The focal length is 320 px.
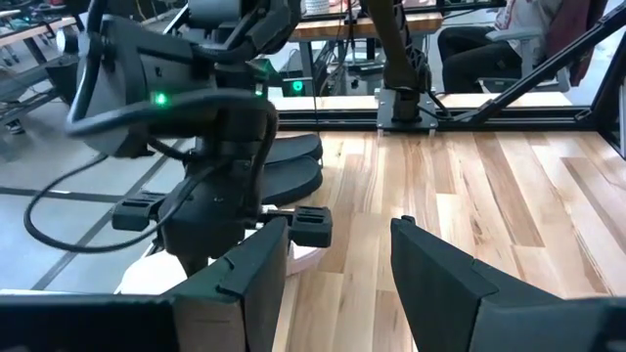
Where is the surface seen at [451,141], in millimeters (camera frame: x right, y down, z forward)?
(280, -78, 649)

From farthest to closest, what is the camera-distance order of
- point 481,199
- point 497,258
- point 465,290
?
point 481,199 → point 497,258 → point 465,290

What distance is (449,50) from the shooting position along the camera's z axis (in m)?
2.09

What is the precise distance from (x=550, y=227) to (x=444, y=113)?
321 millimetres

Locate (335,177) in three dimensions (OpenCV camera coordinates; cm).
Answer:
(4.0, -0.3, 60.1)

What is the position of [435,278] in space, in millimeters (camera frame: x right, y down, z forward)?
(29, 24, 76)

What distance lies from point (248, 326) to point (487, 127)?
2.346 feet

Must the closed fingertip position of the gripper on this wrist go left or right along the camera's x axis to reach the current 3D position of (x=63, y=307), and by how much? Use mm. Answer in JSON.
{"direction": "left", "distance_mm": 38}

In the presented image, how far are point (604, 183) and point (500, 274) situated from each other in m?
0.61

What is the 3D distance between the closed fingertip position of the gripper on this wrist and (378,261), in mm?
352

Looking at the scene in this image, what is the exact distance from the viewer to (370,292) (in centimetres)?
40.3

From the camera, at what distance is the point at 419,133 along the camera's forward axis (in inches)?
26.76

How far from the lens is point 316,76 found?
1.94 meters

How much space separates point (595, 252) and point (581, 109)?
1.180 ft

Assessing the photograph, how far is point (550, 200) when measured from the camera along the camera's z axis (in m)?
0.49

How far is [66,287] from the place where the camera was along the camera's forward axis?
1.57 metres

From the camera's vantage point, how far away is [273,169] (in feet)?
1.70

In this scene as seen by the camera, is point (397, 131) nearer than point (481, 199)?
No

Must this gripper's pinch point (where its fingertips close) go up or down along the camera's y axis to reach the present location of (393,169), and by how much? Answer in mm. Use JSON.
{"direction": "up", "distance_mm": 37}

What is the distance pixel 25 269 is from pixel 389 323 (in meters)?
2.15

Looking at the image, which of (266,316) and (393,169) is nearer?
(266,316)

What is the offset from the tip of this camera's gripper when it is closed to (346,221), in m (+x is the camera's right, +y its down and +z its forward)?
(0.040, 0.049, 0.397)

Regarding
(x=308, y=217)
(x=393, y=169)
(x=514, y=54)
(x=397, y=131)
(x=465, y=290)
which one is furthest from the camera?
(x=514, y=54)

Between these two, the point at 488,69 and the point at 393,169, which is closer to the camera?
the point at 393,169

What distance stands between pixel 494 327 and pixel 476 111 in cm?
68.8

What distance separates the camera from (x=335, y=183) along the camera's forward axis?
58.8cm

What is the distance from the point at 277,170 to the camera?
20.29 inches
